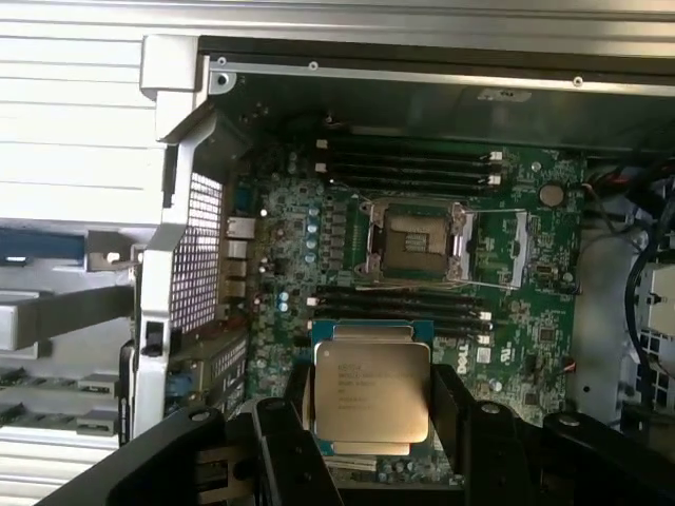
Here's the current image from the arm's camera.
Q1. How far off is the cpu at pixel (371,393) from whoever took this picture?
A. 9 cm
B. 13 cm
A1. B

Q2. how far away is the spot at pixel (368,365) from the camera in this shot
A. 7 cm
B. 13 cm
A2. B

Q3. Find which of the spot at pixel (608,345) and the spot at pixel (199,212) lies farther from the camera.
A. the spot at pixel (608,345)
B. the spot at pixel (199,212)
A3. A

Q4. What distance separates the spot at pixel (594,311) from the camera?
A. 71 cm
B. 37 cm
C. 20 cm
D. 10 cm
A4. B

Q5. How far from the cpu at pixel (371,393) is the spot at pixel (594,311)?
A. 59 cm
B. 33 cm
A5. B

Q6. Checking: how far is the spot at pixel (289,233) from my camera right now?
A. 38 cm
B. 55 cm
C. 80 cm
A6. A

Q7. distance from camera to the spot at pixel (328,263)?
A. 65 cm
B. 22 cm
C. 13 cm
D. 37 cm
A7. D

Q8. Range to the spot at pixel (96,244)?
A. 37 cm
B. 96 cm
C. 60 cm
D. 23 cm
A8. A

